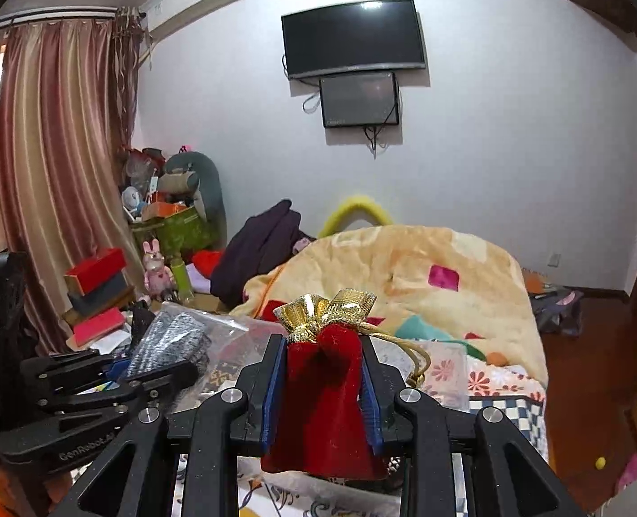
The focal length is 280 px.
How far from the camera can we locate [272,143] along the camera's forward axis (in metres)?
1.540

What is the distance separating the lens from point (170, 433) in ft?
0.194

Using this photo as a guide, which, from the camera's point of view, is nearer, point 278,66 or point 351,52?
point 351,52

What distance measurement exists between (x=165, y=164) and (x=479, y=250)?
1967 millimetres

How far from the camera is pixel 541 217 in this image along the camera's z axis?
121.4 centimetres

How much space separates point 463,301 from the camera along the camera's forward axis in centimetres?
57.6

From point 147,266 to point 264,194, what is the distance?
90.3 centimetres

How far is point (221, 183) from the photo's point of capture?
1744 mm

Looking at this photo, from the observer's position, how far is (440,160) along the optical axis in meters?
1.306

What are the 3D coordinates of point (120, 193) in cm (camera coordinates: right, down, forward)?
(-142.9, -49.9, 159.9)

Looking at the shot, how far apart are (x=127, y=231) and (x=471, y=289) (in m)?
1.886

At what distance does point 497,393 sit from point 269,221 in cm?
91.1

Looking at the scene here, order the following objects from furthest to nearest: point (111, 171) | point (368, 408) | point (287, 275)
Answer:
point (111, 171) → point (287, 275) → point (368, 408)

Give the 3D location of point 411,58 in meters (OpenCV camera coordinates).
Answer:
(0.461, -1.005, 1.055)

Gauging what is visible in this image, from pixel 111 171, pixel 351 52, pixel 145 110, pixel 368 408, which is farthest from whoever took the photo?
pixel 145 110

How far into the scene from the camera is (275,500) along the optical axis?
0.174 metres

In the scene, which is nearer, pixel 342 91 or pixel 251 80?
pixel 342 91

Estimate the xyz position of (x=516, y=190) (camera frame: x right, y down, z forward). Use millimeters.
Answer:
(1096, -395, 1217)

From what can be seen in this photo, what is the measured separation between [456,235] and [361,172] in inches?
33.03

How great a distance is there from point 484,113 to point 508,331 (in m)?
1.201

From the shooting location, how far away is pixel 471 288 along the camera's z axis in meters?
0.633

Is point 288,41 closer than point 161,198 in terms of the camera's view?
Yes

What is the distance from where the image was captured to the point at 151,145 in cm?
177.2
